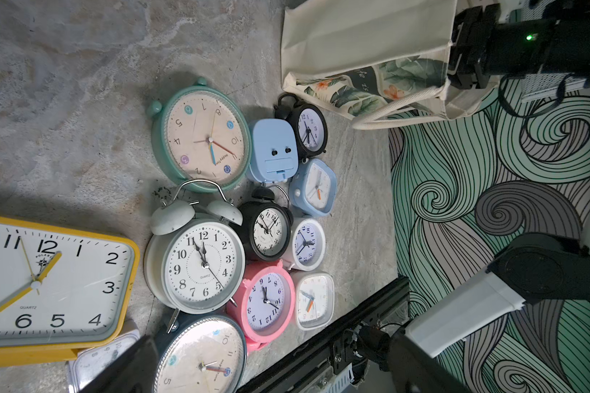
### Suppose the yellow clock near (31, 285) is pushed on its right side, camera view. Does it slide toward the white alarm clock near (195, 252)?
no

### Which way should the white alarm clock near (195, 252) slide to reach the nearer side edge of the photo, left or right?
left

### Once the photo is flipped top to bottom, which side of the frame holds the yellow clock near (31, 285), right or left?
left

